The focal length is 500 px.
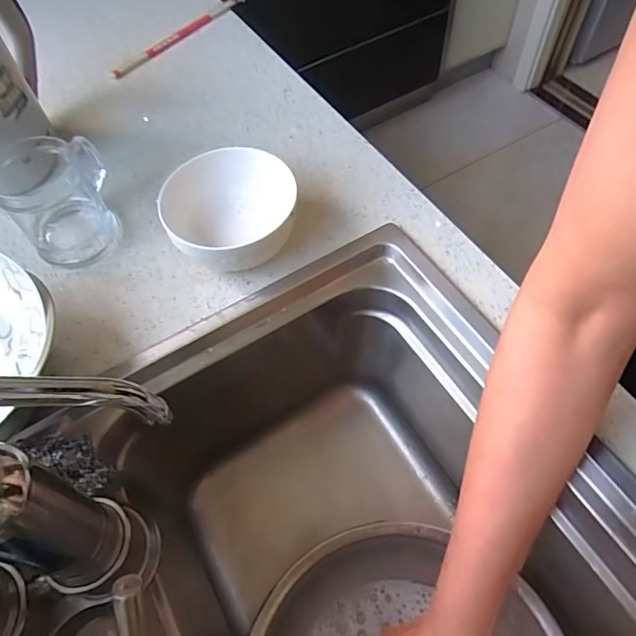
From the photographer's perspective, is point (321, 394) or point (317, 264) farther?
point (321, 394)

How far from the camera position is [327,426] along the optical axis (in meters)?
0.610

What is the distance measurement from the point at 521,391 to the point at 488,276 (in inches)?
6.99

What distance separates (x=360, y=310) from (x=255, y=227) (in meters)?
0.137

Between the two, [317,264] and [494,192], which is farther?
[494,192]

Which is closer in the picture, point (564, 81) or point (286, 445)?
point (286, 445)

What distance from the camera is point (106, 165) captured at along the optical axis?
558mm

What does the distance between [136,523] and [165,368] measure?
129mm

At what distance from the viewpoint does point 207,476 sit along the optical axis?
1.852 feet

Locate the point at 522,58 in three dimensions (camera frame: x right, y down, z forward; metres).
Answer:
(0.725, -0.921, 1.785)

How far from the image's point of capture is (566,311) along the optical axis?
0.295 metres

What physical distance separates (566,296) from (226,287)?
0.296 meters

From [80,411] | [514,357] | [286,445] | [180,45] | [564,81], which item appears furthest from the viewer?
[564,81]

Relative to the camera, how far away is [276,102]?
2.002ft

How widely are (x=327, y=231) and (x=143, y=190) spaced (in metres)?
0.215

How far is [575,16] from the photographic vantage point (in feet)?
5.689

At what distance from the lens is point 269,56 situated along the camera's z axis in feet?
2.133

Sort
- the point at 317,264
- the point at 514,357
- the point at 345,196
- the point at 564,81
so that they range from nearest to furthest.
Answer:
the point at 514,357
the point at 317,264
the point at 345,196
the point at 564,81

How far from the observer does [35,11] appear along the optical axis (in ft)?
3.204

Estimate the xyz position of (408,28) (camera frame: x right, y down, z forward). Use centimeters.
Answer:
(28.7, -91.8, 159.1)

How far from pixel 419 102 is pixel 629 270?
184.6 cm

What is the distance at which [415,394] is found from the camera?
595 millimetres

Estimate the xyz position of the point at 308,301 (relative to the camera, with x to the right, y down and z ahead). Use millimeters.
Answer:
(-9, -15, 467)
